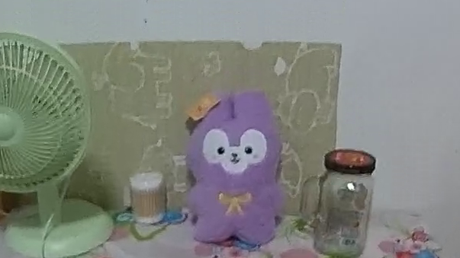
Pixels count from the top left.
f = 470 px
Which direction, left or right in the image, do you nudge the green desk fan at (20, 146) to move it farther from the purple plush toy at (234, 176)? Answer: left
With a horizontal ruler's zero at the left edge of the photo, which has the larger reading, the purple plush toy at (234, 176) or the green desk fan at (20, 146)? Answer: the purple plush toy
